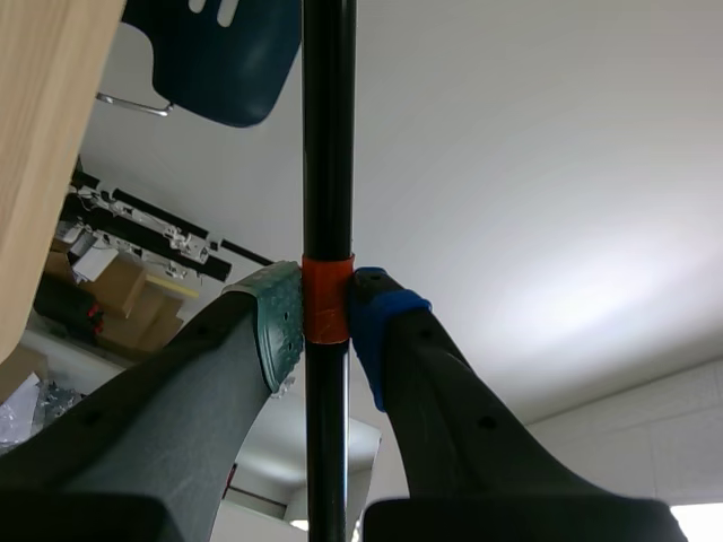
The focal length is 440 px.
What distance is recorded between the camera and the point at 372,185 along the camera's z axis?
145.6cm

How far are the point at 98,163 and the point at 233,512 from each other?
1.744 m

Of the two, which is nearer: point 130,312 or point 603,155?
point 603,155

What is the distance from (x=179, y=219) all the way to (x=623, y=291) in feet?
4.562

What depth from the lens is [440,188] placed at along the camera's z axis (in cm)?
138.6

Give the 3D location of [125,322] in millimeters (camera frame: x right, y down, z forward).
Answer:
(-1223, 273, 2210)

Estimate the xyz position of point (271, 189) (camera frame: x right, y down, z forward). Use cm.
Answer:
(-32.9, -26.9, 150.1)

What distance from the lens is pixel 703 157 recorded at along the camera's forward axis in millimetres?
1089

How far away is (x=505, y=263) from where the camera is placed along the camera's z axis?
1.547 m

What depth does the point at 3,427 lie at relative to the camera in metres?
1.609

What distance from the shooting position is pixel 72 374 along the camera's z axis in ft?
6.591

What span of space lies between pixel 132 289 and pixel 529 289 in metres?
1.771

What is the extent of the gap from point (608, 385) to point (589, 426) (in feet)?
0.709

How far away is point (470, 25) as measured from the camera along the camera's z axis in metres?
1.023

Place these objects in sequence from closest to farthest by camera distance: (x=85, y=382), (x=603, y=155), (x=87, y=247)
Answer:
(x=603, y=155) → (x=87, y=247) → (x=85, y=382)

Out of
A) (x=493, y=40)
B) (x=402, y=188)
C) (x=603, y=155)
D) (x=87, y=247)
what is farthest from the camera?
(x=87, y=247)

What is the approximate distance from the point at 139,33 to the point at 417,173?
34.25 inches

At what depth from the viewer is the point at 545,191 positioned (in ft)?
4.242

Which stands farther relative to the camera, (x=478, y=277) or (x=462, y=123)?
(x=478, y=277)

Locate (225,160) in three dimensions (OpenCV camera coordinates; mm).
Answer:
(-474, -355, 1458)

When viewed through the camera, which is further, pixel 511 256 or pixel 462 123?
pixel 511 256

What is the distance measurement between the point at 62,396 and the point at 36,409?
0.151 m

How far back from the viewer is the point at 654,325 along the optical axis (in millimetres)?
1556
